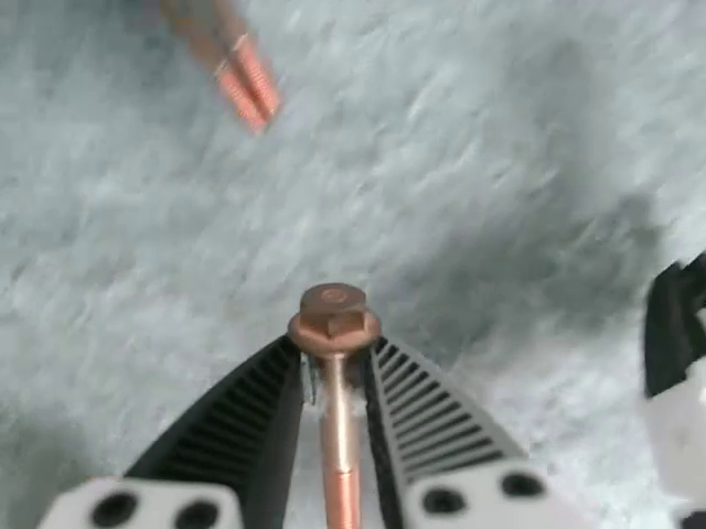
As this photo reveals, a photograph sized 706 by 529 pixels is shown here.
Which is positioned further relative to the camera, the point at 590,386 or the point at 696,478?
the point at 590,386

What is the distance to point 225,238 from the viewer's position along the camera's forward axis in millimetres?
230

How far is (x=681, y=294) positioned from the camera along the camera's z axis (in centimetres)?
21.8

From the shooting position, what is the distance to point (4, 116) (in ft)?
0.686

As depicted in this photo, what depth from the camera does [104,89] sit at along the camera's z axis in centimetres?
21.1

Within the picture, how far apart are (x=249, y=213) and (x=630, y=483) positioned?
0.850ft

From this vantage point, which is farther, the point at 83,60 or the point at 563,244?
the point at 563,244

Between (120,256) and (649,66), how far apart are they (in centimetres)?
25.8

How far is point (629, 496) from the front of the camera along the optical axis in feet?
0.936

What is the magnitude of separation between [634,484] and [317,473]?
0.182m

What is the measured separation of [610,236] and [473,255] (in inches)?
2.75

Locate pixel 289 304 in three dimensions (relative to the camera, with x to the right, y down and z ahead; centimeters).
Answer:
(-3.1, 2.0, 23.9)

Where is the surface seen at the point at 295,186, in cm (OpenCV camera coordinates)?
(-2.7, -3.5, 22.8)

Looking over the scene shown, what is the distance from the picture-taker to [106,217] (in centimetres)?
22.2

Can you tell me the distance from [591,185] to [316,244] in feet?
0.447

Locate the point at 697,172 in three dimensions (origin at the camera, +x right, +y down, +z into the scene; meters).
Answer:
(0.170, -0.045, 0.246)

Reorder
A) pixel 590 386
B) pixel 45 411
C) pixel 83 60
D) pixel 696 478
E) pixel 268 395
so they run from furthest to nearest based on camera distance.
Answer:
pixel 590 386 > pixel 45 411 > pixel 83 60 > pixel 696 478 > pixel 268 395

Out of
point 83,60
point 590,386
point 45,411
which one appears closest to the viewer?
point 83,60

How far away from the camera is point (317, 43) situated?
0.215 m

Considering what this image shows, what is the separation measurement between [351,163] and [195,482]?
0.169m

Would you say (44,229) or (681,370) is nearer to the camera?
(681,370)

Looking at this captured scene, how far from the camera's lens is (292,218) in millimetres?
231

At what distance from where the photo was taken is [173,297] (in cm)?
23.3
